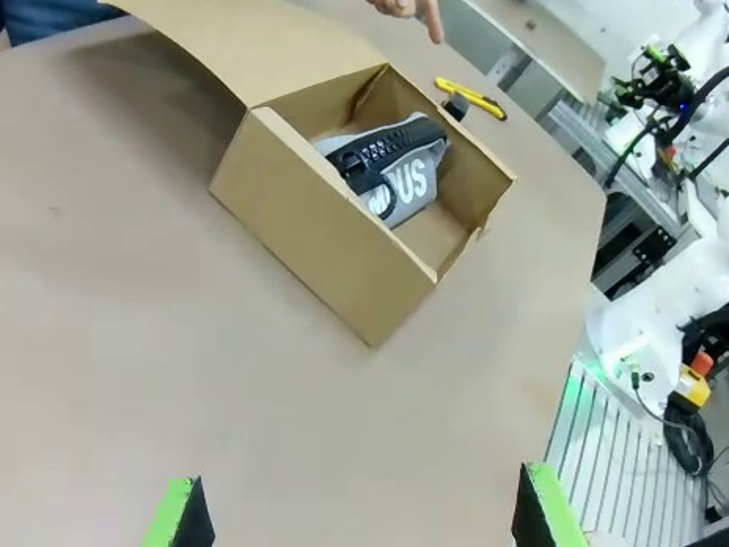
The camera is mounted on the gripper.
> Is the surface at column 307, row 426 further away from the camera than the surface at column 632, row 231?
No
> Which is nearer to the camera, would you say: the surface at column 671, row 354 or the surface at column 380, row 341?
surface at column 380, row 341
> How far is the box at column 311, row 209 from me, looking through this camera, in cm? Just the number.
40.4
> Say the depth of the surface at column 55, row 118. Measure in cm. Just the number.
39.8
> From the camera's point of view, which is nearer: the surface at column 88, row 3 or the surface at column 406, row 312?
surface at column 406, row 312
